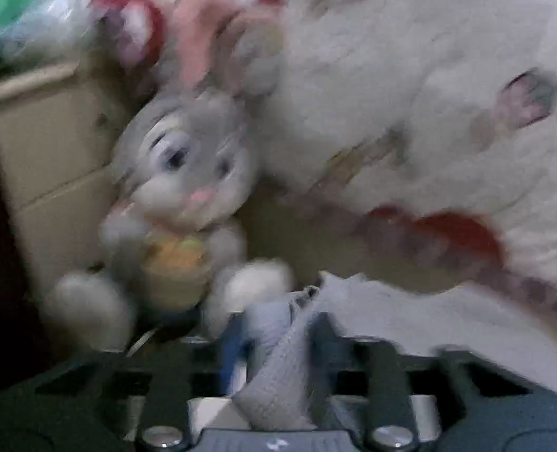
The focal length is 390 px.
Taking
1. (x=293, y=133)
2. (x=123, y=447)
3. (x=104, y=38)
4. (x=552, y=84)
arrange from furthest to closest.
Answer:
(x=293, y=133)
(x=104, y=38)
(x=552, y=84)
(x=123, y=447)

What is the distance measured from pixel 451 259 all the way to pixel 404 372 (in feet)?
1.449

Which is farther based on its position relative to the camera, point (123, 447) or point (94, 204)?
point (94, 204)

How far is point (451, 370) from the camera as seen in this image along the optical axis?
0.076 metres

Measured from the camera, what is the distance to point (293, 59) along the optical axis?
1.594 ft

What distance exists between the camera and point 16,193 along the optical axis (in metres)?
0.414

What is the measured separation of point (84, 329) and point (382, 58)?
477mm

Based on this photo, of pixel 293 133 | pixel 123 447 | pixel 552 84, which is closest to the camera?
pixel 123 447

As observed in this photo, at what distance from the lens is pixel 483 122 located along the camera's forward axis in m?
0.399

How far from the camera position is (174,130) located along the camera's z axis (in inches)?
17.98

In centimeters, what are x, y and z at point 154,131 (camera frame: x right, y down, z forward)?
(-15.2, -11.7, 45.7)

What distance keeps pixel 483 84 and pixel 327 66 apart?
0.198 metres

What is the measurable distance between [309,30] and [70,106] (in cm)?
33.0

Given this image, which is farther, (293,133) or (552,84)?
(293,133)

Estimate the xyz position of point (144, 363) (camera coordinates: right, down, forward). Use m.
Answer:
(-0.032, 0.033, 0.085)

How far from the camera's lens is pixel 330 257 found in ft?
1.879

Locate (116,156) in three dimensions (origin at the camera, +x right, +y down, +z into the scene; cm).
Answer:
(-20.9, -9.1, 46.9)

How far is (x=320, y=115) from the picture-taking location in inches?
19.35

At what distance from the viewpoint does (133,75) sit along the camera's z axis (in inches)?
18.51

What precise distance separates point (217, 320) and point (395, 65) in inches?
15.07

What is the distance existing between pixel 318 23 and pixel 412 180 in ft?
0.790

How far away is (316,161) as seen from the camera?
52.0 centimetres
